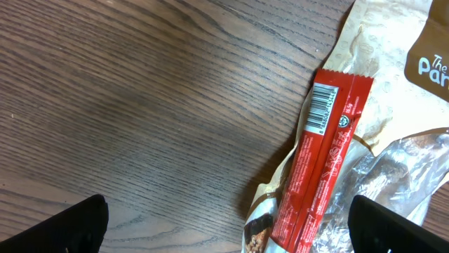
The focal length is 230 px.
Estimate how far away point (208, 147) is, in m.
0.168
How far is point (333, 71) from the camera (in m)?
0.149
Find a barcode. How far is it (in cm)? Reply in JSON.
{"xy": [325, 91], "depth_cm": 14.9}
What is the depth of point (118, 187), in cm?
17.2
